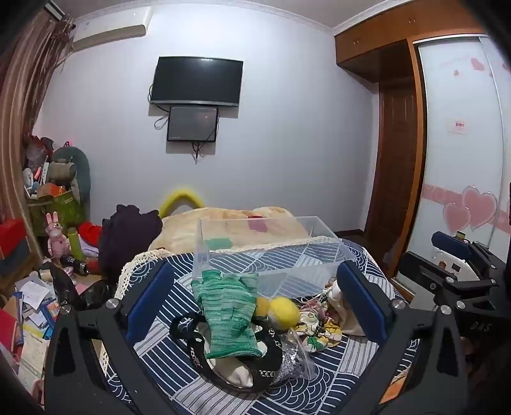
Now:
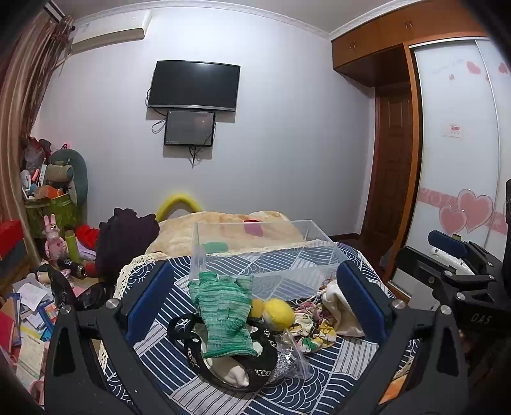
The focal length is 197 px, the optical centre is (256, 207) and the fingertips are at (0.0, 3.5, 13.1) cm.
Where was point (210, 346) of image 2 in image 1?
[214, 346]
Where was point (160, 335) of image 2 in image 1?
[162, 334]
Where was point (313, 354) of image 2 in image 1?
[318, 353]
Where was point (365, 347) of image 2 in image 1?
[370, 346]
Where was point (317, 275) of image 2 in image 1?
[322, 272]
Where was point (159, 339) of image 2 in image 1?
[162, 338]
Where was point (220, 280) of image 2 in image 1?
[224, 278]
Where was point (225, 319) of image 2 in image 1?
[229, 319]
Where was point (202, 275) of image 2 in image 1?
[205, 273]
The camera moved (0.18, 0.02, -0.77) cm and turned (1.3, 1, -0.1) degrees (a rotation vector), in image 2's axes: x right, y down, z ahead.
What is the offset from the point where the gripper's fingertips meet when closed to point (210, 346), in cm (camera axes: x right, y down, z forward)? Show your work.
Match in image 1: (214, 346)
Lens distortion: too large to triangulate
Estimated depth: about 16.2 cm
Right of the camera: about -4.7 cm
Down from the camera: about 14.4 cm
From the fingertips = (right, down, depth) - fingertips = (-4.7, 14.4, 16.2) - (0.0, 3.5, 13.1) = (-4.7, 10.9, 3.1) cm
Between the fingers? no
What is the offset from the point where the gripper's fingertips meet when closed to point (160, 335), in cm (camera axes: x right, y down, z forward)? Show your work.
Match in image 1: (162, 334)
Lens distortion: too large to triangulate
Estimated depth: about 21.0 cm
Right of the camera: about -13.6 cm
Down from the camera: about 18.2 cm
From the fingertips = (right, down, depth) - fingertips = (-13.6, 18.2, 21.0) - (0.0, 3.5, 13.1) = (-13.6, 14.7, 7.9) cm
Between the fingers? no
